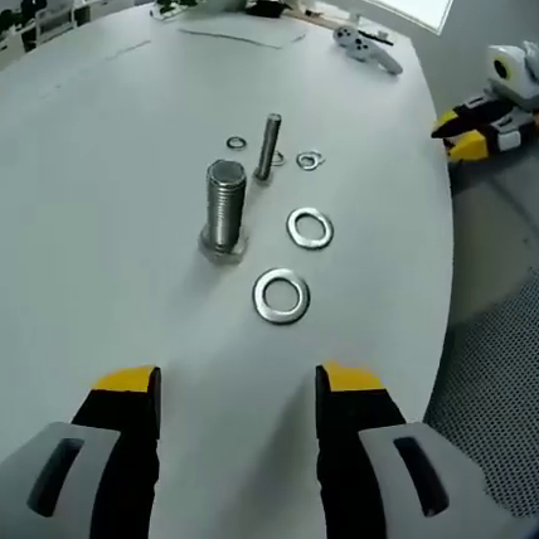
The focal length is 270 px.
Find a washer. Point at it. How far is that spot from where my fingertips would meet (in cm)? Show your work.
Where the fingertips would meet: pixel (227, 353), depth ≈ 12.4 cm
Washer: pixel (275, 316), depth ≈ 15.5 cm
Ahead = object depth − fingertip depth = 15.5 − 12.4 = 3.1 cm
Right of the fingertips ≈ 2.8 cm
Down from the fingertips ≈ -1.1 cm
Total distance = √(ahead² + right² + down²) = √(3.1² + 2.8² + (-1.1)²) = 4.3 cm
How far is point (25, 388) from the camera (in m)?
0.118
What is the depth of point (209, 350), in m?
0.144
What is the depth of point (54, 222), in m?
0.179
